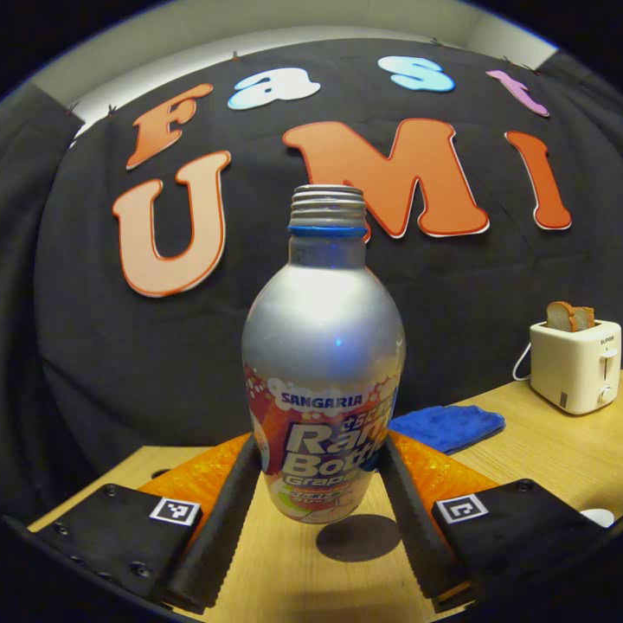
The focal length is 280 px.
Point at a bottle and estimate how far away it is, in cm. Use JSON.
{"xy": [322, 330], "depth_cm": 7.7}
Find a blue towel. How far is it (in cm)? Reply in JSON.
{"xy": [448, 429], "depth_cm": 34.5}
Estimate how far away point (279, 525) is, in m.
0.228
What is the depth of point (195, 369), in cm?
44.9
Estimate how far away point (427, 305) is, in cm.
44.3
